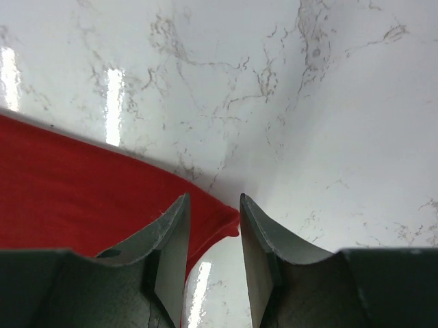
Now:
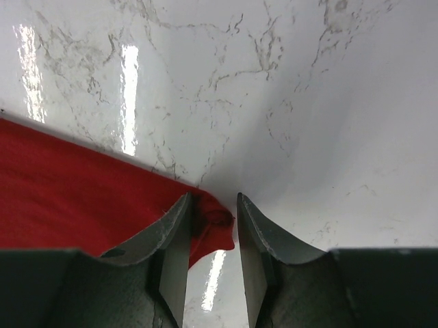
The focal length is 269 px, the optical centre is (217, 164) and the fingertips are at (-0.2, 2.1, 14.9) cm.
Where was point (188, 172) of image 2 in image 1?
[204, 173]
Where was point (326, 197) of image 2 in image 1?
[311, 190]
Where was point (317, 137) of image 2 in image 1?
[302, 144]
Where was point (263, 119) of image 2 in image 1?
[263, 131]
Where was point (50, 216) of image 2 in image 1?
[84, 214]
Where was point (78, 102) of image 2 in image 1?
[118, 119]
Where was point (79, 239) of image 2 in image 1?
[107, 234]
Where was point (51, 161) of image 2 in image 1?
[91, 166]
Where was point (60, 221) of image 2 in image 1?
[93, 217]
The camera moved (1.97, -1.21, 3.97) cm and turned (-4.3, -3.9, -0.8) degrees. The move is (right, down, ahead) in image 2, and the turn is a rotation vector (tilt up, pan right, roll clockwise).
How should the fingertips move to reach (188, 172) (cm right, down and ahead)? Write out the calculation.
Match in image 1: (204, 173)
Lens distortion: small
Without the rotation = (204, 173) rotated by (4.3, 3.9, 0.8) degrees = (222, 153)
Parallax in x = 222 - 188 = 34 px
Pixels from centre = 222 - 217 = 5 px
Depth = (focal length * move right - pixels from centre * move ahead) / parallax = (269 * 1.97 - 5 * 3.97) / 34 = (529.93 - 19.85) / 34 = 510.08 / 34 = 15.0 cm
Right of the camera = (x - centre x) * depth / focal length = (188 - 217) * 15.0 / 269 = -1.6 cm
Down from the camera = (y - centre y) * depth / focal length = (172 - 164) * 15.0 / 269 = 0.4 cm
From the fingertips = (right, down, depth) - fingertips = (-1.6, 0.4, 15.0) - (-0.2, 2.1, 14.9) = (-1.4, -1.7, 0.1) cm
Between the fingers? maybe
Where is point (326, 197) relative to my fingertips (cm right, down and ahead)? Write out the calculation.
Match in image 1: (311, 190)
Lens distortion: small
Without the rotation = (311, 190) rotated by (4.3, 3.9, 0.8) degrees = (331, 172)
Parallax in y = 172 - 197 = -25 px
Pixels from centre = 172 - 164 = 8 px
Depth = (focal length * move down - pixels from centre * move ahead) / parallax = (269 * (-1.21) - 8 * 3.97) / (-25) = (-325.49 - 31.76) / (-25) = -357.25 / (-25) = 14.3 cm
Right of the camera = (x - centre x) * depth / focal length = (326 - 217) * 14.3 / 269 = 5.8 cm
Down from the camera = (y - centre y) * depth / focal length = (197 - 164) * 14.3 / 269 = 1.8 cm
From the fingertips = (right, down, depth) - fingertips = (5.8, 1.8, 14.3) - (-0.2, 2.1, 14.9) = (6.0, -0.3, -0.6) cm
Between the fingers? no
